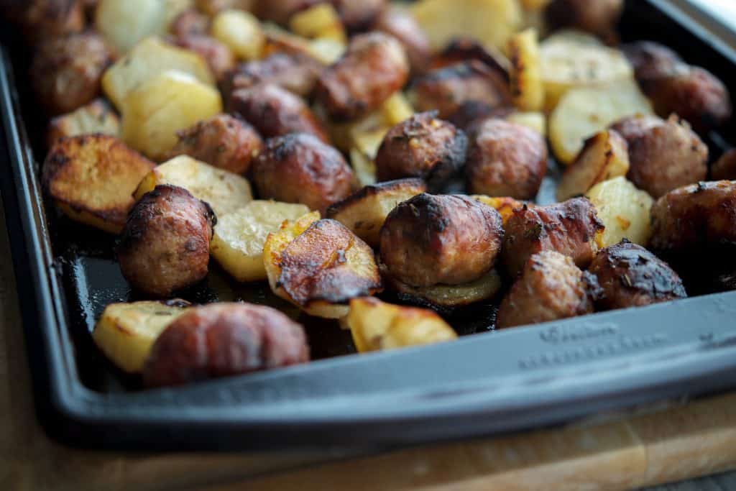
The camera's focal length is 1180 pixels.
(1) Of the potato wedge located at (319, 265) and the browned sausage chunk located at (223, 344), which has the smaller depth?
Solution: The browned sausage chunk.
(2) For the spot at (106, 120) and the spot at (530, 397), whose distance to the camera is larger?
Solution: The spot at (106, 120).
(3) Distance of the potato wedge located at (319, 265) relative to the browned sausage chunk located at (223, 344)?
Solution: Approx. 64 mm.
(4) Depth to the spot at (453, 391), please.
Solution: Approx. 321 mm.
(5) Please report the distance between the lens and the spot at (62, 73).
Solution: Approx. 493 mm.
